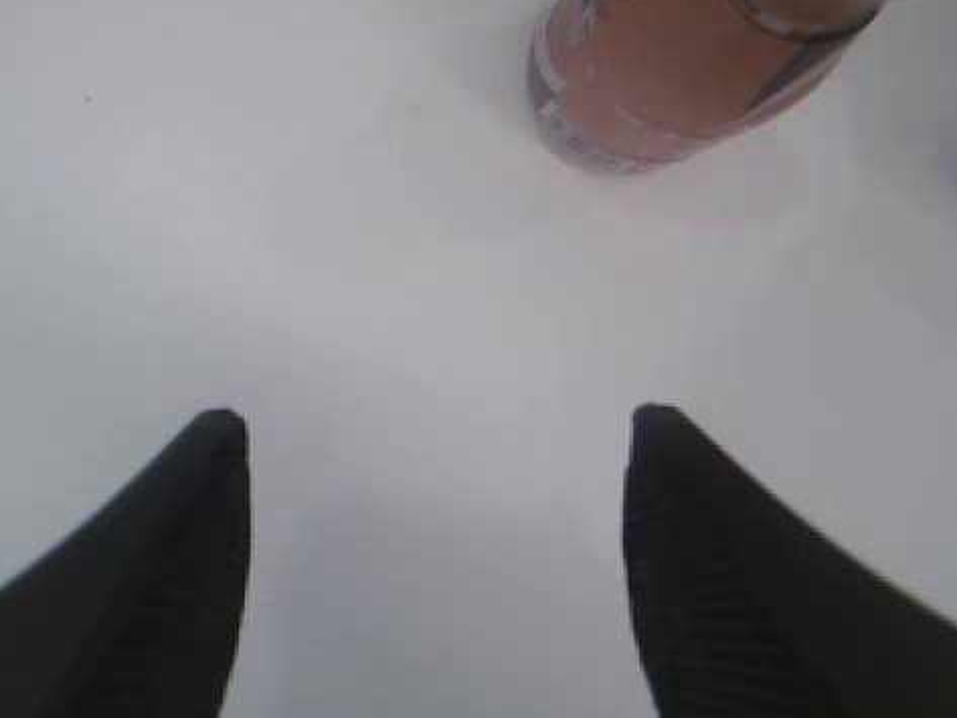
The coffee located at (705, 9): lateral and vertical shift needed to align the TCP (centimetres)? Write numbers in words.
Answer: five centimetres right; four centimetres up
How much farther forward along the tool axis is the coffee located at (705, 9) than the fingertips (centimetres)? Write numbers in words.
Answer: nine centimetres
